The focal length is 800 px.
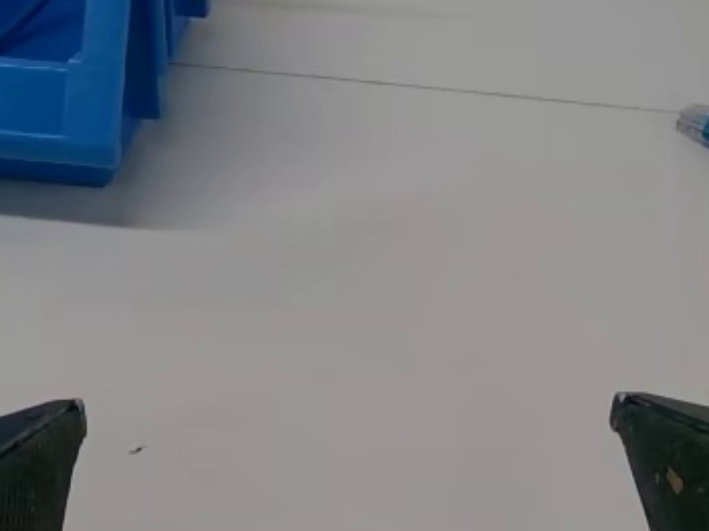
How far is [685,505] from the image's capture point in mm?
88

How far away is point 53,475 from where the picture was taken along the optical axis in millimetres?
87

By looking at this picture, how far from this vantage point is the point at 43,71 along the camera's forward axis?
0.217m

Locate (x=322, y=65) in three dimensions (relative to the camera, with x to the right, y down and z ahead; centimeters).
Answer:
(-1.4, -7.9, 33.1)

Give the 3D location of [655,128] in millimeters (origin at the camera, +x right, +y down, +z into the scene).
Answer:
(112, -51, 320)

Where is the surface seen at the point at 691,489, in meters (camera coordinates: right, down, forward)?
(0.036, 0.024, 0.088)

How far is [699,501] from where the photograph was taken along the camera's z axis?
0.280 feet

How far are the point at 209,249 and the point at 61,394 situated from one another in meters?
0.067

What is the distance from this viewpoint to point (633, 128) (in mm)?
318

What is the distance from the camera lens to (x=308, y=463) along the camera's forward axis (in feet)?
0.571

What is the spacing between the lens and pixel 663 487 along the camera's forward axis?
94 millimetres

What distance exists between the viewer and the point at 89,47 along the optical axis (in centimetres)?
21.7

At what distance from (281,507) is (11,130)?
129 millimetres

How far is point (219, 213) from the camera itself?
0.247m
